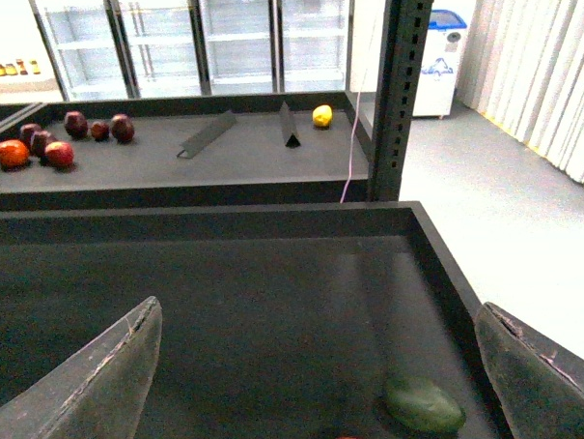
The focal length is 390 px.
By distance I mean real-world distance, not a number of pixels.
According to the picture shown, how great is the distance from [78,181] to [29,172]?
0.605 ft

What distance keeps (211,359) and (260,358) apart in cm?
7.1

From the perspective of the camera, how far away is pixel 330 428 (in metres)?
0.47

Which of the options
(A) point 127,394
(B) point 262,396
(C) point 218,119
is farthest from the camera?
(C) point 218,119

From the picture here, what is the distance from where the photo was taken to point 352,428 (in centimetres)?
46.8

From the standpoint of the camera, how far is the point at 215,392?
516mm

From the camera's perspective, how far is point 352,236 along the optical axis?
81.4 cm

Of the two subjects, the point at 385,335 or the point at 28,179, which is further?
the point at 28,179

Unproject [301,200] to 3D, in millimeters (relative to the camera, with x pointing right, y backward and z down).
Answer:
(22, -894, -43)

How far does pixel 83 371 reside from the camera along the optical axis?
70 mm

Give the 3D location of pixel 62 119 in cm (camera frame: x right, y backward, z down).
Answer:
(-87.8, -145.2, -38.2)

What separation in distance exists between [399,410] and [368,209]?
0.41 meters

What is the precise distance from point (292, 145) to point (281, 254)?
0.53 meters

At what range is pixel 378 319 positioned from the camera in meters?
0.62

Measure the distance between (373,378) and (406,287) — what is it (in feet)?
0.68

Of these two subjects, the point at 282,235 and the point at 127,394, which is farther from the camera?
the point at 282,235

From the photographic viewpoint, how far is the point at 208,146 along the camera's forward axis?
1230mm

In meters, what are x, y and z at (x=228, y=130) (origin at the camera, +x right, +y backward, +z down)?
(-0.222, -1.342, -0.311)

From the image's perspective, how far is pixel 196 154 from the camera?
1180mm

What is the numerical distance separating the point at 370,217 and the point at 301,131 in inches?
23.89

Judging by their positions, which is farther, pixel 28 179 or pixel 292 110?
pixel 292 110

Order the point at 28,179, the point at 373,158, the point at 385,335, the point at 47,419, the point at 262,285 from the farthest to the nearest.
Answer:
the point at 28,179, the point at 373,158, the point at 262,285, the point at 385,335, the point at 47,419

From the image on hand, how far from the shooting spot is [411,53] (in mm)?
648
